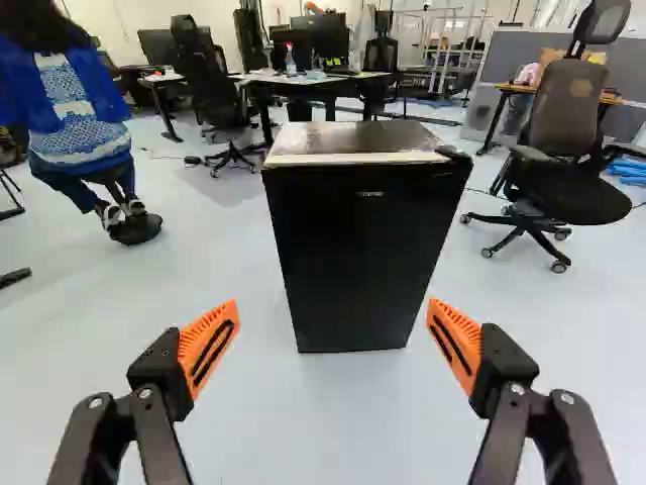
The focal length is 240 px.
far object the spot at pixel column 260, row 101 vs the fridge located at column 363, row 253: The spot at pixel column 260, row 101.
distance from camera to the spot at pixel column 110, row 140: 106.4 cm.
range to the spot at pixel column 214, row 356: 14.9 cm.
distance camera to the spot at pixel column 173, row 134: 360.4 cm.
the spot at pixel column 522, row 439 camera distance: 8.7 cm.
camera-to-spot at pixel column 386, row 234 distance: 63.1 cm.
